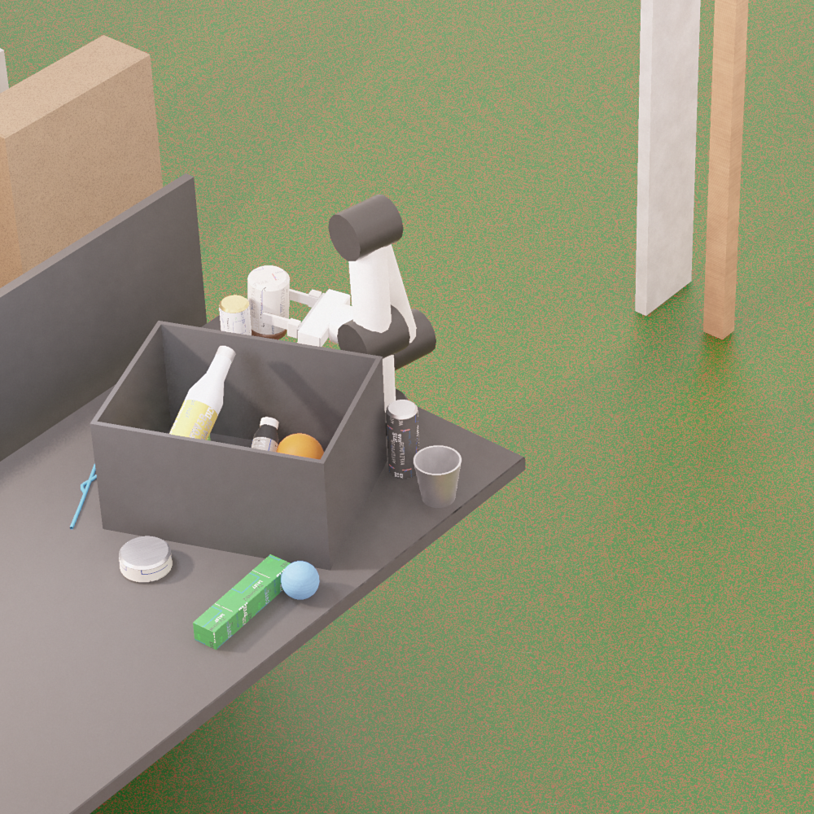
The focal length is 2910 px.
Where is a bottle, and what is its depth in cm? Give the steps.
Position in the image: (204, 399)
Edge pixels: (192, 387), (222, 401)
Size in pixels = √((222 − 192)² + (401 − 387)²) = 33 px
True size ≈ 5.5 cm
Distance from the camera = focal length × true size / size in pixels = 2910 × 5.5 / 33 = 485.0 cm
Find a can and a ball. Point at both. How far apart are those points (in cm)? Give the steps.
Can: at (145, 559), depth ≈ 471.4 cm
Ball: at (299, 580), depth ≈ 463.6 cm
Offset in the image plane ≈ 25.5 cm
Depth offset = 471.4 − 463.6 = 7.8 cm
Distance = √(offset in the image plane² + depth offset²) = √(25.5² + 7.8²) = 26.7 cm
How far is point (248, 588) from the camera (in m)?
4.643
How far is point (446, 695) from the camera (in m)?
5.466
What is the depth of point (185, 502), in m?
4.742
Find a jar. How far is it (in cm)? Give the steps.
Position in the image: (268, 299)
Edge pixels: (249, 302), (288, 302)
Size in pixels = 288 − 249 = 39 px
True size ≈ 6.9 cm
Distance from the camera = focal length × true size / size in pixels = 2910 × 6.9 / 39 = 514.8 cm
